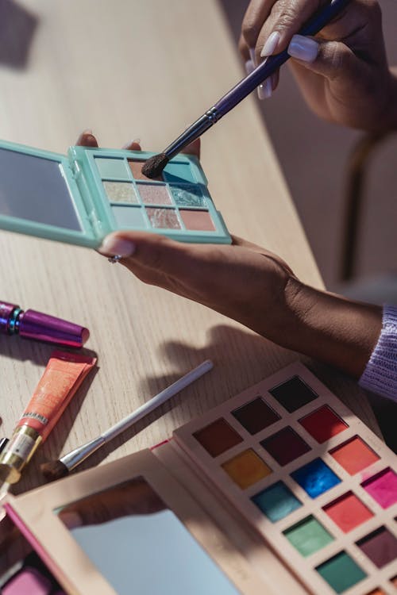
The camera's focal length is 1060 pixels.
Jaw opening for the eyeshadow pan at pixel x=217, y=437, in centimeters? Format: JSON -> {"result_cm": 2}
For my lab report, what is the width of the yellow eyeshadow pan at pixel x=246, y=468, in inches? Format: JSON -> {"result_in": 1}
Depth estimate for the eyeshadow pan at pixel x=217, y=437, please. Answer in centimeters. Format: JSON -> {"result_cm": 64}
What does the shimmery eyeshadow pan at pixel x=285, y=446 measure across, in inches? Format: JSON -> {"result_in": 1}
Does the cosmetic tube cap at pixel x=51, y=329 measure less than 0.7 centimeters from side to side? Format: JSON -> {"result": false}
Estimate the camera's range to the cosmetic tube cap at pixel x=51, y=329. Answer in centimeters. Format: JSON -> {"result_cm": 69}
